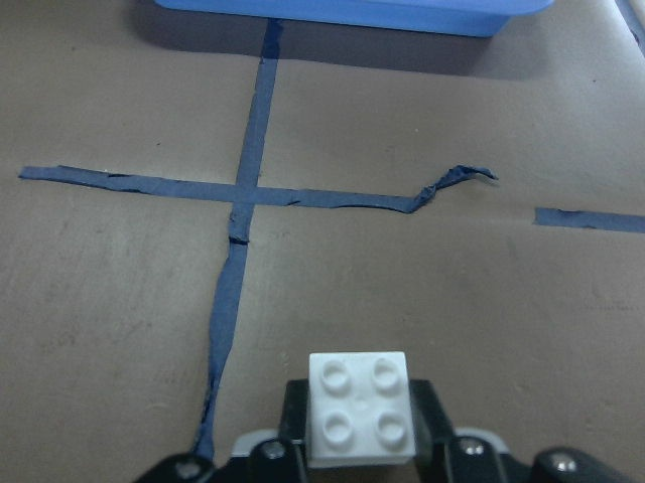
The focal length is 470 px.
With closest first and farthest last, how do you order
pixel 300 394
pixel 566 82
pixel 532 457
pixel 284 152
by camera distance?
pixel 532 457, pixel 300 394, pixel 284 152, pixel 566 82

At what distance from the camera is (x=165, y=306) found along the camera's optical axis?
0.601 feet

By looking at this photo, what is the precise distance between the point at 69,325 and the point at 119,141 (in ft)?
0.315

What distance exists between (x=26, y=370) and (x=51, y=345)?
0.011 m

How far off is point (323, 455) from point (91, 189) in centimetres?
16.3

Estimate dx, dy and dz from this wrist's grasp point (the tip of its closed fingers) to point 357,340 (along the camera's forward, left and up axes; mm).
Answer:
(20, -1, 19)

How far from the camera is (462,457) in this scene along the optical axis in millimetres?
106

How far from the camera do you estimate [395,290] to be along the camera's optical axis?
193 mm

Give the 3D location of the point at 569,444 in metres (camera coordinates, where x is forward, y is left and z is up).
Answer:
(0.164, -0.086, -0.072)

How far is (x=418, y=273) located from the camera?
19.9cm

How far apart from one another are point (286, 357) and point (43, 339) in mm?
90

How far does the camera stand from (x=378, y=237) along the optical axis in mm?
207

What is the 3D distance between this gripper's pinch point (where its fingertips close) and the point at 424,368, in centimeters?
3.2

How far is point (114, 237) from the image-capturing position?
0.199 metres

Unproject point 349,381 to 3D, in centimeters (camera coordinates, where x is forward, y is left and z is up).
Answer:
(13.7, -0.7, -4.1)

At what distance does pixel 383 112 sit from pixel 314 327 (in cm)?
12.9

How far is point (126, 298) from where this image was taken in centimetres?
18.4

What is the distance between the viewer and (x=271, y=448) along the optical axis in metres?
0.110

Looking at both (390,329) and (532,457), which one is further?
(390,329)

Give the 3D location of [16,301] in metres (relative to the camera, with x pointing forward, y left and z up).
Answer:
(0.180, 0.119, -0.023)

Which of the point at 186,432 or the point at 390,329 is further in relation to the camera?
the point at 390,329

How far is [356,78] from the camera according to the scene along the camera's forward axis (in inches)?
10.42

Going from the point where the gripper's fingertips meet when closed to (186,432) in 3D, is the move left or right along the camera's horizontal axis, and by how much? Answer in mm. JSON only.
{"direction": "left", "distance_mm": 58}

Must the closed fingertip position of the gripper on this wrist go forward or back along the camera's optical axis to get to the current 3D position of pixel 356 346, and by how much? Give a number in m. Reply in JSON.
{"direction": "forward", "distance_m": 0.019}

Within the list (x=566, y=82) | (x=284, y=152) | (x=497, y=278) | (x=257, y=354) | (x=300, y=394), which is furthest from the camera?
(x=566, y=82)

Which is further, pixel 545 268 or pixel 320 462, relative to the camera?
pixel 545 268

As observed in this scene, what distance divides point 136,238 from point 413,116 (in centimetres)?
15.3
